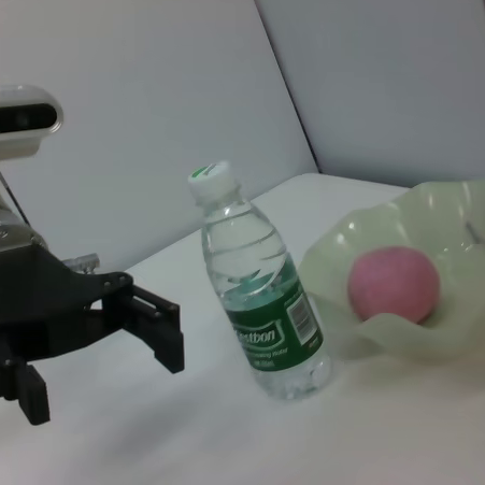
To push the peach away from the bottle located at x=262, y=290, which side of the peach does my hand go on, left or right, from the camera's view?
[1] right
[2] left
Answer: 2
Filling the blank in 'the bottle located at x=262, y=290 is to the ___ of the peach', which word makes it false, right or left?
[1] right
[2] left
Answer: 1
